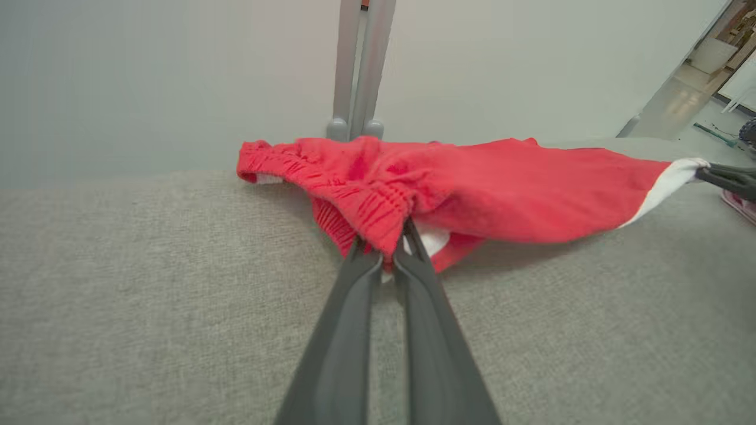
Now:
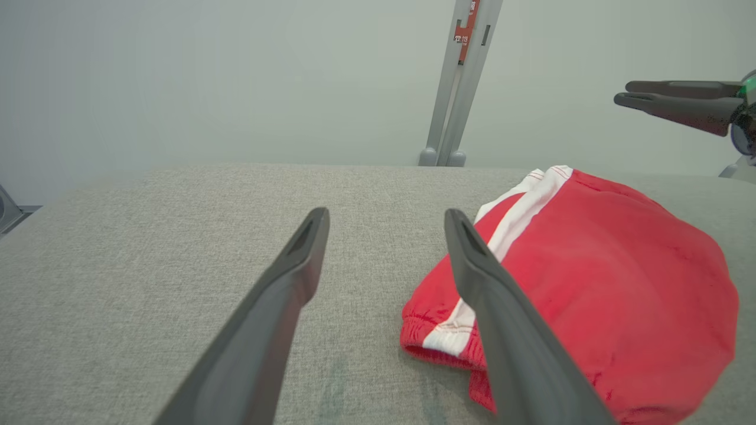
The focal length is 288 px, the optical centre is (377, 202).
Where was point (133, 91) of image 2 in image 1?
out of view
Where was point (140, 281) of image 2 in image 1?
out of view
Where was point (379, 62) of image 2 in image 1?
out of view
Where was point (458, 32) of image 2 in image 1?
out of view
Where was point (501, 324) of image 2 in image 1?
on the gripper
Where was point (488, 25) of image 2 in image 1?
out of view
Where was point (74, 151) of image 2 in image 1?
out of view
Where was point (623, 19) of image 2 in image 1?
out of view
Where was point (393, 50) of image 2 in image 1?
out of view
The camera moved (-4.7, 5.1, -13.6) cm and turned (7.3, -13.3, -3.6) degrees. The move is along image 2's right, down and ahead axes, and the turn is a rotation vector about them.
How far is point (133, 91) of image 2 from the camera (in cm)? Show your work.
Same point in image 1: out of view, so can't triangulate
Depth by eye ≈ 52.2 cm
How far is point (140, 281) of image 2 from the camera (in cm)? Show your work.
Same point in image 1: out of view, so can't triangulate
Depth by eye ≈ 19.7 cm
